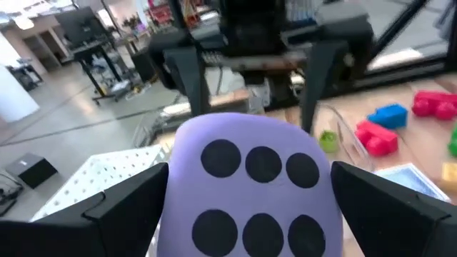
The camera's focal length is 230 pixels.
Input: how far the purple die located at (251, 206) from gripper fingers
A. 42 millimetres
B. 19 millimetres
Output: B
